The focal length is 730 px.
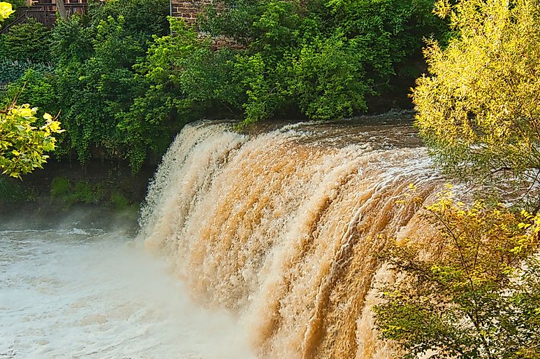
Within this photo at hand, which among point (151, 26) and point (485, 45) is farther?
point (151, 26)

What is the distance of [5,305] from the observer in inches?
677

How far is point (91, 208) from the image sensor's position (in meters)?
25.4

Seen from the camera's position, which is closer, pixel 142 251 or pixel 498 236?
pixel 498 236

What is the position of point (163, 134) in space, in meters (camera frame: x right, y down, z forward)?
(-3.46, -1.44, 24.00)

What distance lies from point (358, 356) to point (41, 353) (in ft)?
22.4

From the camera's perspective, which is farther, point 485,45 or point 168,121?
point 168,121

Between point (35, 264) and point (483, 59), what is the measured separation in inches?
552

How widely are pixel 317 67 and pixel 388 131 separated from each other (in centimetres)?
351

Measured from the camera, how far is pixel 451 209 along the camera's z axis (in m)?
8.18

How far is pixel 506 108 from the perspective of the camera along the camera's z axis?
1092cm

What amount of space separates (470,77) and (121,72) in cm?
1617

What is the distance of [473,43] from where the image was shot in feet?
37.3

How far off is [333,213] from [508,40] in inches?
170

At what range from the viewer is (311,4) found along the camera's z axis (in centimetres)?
2515

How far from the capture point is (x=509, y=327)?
6894 millimetres

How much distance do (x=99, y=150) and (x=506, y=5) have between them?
17.8 metres

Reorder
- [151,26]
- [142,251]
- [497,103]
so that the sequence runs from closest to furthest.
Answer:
[497,103], [142,251], [151,26]

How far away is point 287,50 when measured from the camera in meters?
23.4

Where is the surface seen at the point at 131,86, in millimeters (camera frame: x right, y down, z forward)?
(-4657, -3114, 24926)

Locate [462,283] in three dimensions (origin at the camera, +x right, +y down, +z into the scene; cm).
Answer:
(189, 102, 706)

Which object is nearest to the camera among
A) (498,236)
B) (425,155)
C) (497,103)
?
(498,236)

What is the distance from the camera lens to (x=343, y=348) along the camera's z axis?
11.6 m
